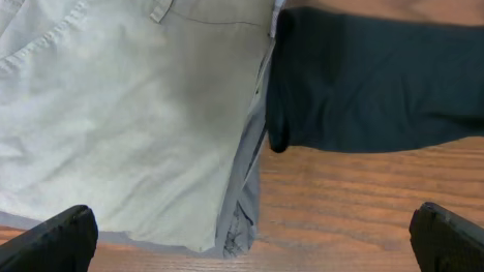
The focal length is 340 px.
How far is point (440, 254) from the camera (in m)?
0.08
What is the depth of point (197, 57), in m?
0.28
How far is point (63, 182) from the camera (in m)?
0.26
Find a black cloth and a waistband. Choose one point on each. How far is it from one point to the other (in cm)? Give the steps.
Black cloth: pixel (387, 86), depth ≈ 34.2 cm
Waistband: pixel (239, 4), depth ≈ 28.2 cm
Offset across the image ≈ 16.2 cm
Depth offset = 34.2 − 28.2 = 6.0 cm
Straight-line distance = √(offset across the image² + depth offset²) = √(16.2² + 6.0²) = 17.3 cm
